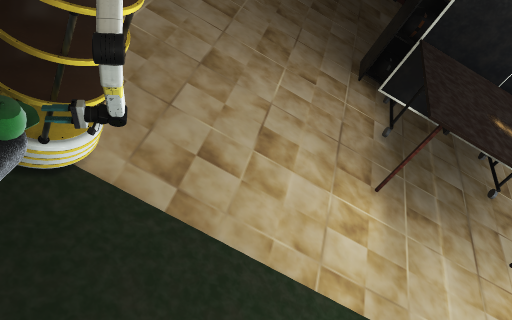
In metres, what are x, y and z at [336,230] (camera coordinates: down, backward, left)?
(0.433, -2.802, -0.495)

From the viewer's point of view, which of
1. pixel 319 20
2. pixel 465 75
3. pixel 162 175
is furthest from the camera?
pixel 319 20

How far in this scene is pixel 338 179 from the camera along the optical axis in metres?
3.159

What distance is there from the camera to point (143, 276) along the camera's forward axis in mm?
2011

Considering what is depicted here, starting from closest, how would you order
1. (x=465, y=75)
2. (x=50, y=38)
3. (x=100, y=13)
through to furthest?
(x=100, y=13)
(x=50, y=38)
(x=465, y=75)

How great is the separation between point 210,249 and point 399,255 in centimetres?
132.5

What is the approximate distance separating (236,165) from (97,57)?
4.702ft

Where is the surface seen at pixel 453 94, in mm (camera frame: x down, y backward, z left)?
(-440, -3063, -1327)

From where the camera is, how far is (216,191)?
8.412 feet

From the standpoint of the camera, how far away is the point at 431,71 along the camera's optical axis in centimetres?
316.5

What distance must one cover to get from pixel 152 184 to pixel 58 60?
87.8 centimetres

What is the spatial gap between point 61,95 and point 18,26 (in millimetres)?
308

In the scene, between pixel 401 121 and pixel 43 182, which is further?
pixel 401 121

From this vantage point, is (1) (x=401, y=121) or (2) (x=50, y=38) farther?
(1) (x=401, y=121)

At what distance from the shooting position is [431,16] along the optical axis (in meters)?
3.969

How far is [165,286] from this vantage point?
202.7 cm

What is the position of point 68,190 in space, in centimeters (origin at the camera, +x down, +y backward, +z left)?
(14.2, -212.7, 87.5)

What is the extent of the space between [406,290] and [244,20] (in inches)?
104.53

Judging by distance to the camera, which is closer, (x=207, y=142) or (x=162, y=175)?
(x=162, y=175)

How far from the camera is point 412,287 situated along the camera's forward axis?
277.2 cm

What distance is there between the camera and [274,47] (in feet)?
13.195

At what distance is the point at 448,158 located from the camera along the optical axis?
13.529 feet

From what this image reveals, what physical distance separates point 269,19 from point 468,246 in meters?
2.640
